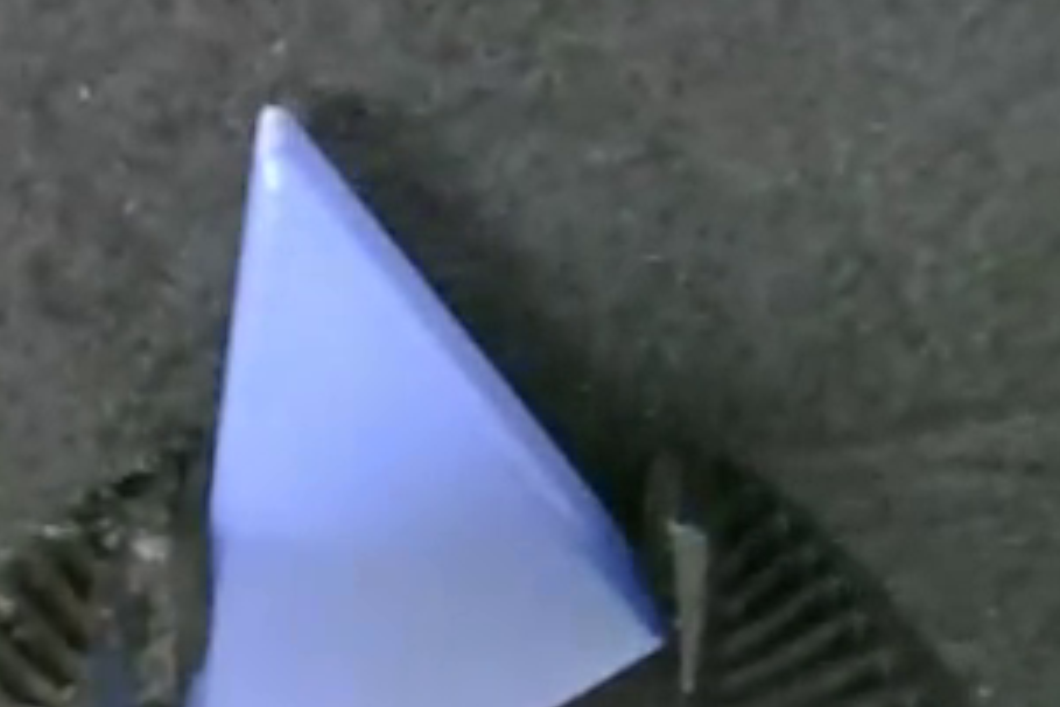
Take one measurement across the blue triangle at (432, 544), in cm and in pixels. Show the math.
Real size ≈ 3.0 cm
Opposite edges: (210, 516), (630, 569)
Apparent size = √((630 − 210)² + (569 − 516)²) = 423 px
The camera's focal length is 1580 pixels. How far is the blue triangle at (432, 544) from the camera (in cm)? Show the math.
Depth = focal length × real size / apparent size = 1580 × 3.0 / 423 = 11.2 cm
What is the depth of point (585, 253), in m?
0.11
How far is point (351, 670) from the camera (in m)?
0.11
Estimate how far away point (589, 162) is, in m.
0.11
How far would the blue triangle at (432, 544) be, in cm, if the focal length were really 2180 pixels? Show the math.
Depth = focal length × real size / apparent size = 2180 × 3.0 / 423 = 15.5 cm
